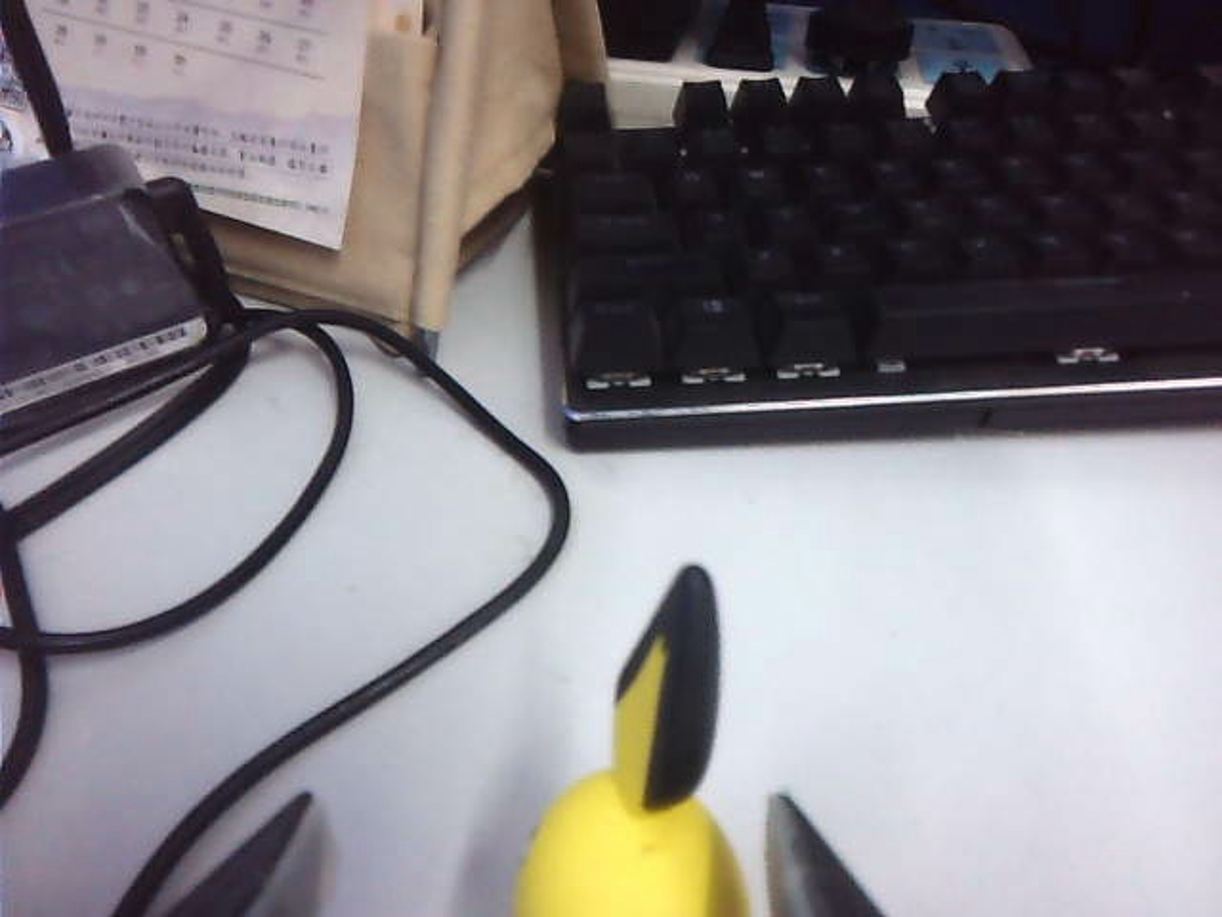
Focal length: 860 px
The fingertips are 59 millimetres off the table.
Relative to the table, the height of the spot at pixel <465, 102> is 62 millimetres.
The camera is 152 millimetres above the table.
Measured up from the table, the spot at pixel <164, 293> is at 27 millimetres.
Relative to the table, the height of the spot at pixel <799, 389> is 17 millimetres.
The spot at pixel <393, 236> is 31 millimetres above the table.
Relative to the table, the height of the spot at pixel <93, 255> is 42 millimetres.
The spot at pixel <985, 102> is 44 millimetres above the table.
